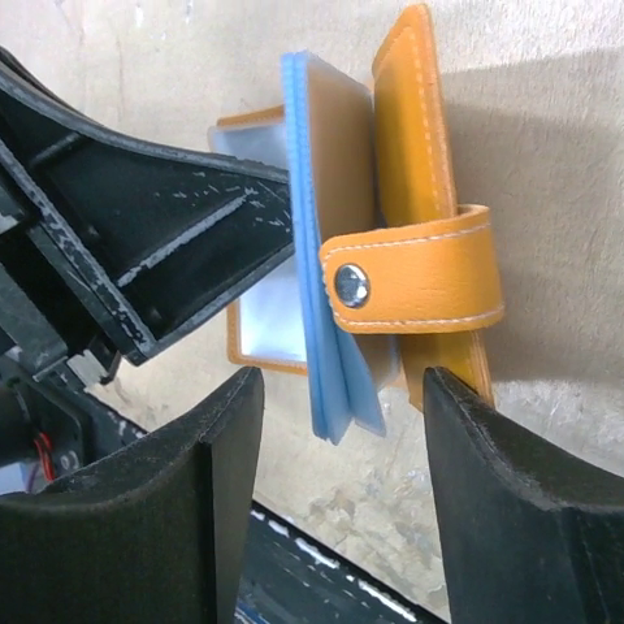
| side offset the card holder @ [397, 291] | 12 millimeters right |
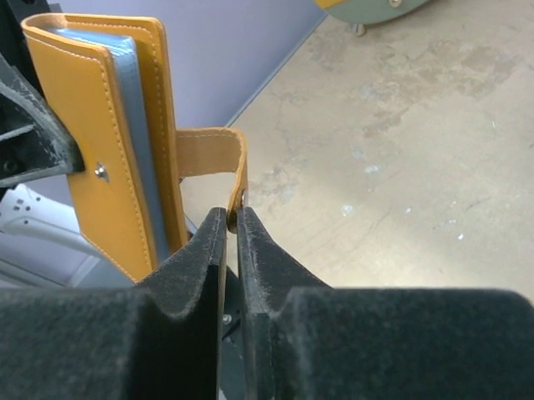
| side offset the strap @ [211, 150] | 8 millimeters left |
